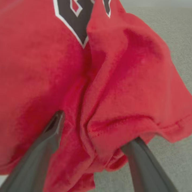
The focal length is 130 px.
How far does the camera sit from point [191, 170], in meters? 0.13
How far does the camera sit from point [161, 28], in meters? 0.22
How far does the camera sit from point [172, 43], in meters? 0.20
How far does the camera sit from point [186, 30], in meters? 0.22
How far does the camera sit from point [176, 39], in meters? 0.21
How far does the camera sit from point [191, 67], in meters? 0.18
